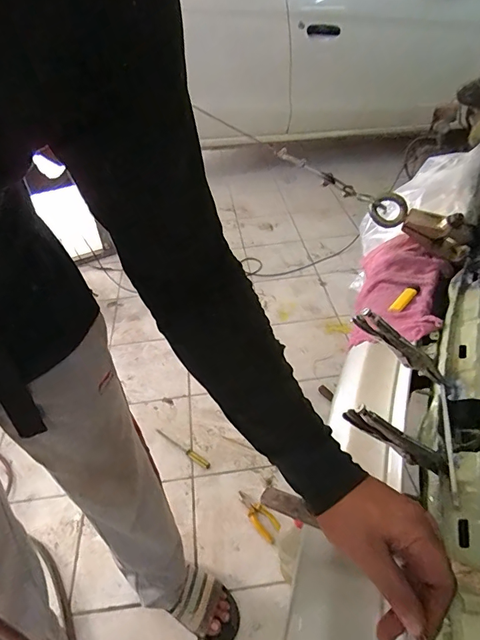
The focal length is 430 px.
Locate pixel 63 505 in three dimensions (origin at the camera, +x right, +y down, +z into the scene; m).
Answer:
(-0.506, 0.529, 1.229)

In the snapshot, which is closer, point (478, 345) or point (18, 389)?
point (18, 389)

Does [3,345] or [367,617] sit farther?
[3,345]

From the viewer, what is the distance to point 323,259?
7.009ft

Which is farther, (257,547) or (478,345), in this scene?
(257,547)

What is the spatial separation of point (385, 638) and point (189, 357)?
0.284 m

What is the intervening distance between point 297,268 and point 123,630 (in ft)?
5.214

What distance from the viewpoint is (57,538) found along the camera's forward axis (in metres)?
1.161

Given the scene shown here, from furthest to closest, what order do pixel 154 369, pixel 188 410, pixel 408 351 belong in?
1. pixel 154 369
2. pixel 188 410
3. pixel 408 351

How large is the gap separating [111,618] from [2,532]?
20.28 inches

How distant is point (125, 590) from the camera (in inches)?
41.71

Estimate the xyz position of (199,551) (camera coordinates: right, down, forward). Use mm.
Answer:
(-104, 599, 1112)

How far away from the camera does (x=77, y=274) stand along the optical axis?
0.555 meters

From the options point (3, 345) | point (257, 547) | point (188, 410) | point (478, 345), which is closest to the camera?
point (3, 345)

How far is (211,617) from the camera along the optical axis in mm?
969

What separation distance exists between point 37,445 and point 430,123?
214.6 centimetres

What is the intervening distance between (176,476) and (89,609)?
0.375 meters

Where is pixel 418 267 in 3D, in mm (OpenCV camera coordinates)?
(352, -103, 849)

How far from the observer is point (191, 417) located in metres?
1.432

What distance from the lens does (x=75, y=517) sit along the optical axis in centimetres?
115.8

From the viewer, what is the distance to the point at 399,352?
579 mm

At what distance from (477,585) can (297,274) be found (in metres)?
1.740

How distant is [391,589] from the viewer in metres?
0.336
